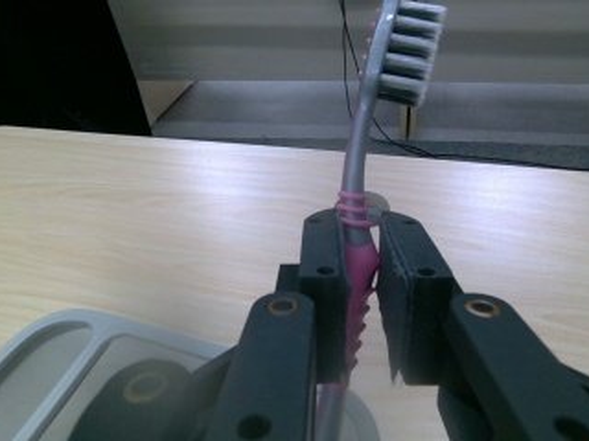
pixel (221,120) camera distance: 6 ft
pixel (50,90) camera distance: 4 ft
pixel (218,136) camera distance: 6 ft
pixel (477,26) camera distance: 4 ft
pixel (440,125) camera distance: 5 ft
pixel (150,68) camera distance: 5 ft
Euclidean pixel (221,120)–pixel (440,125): 3 ft
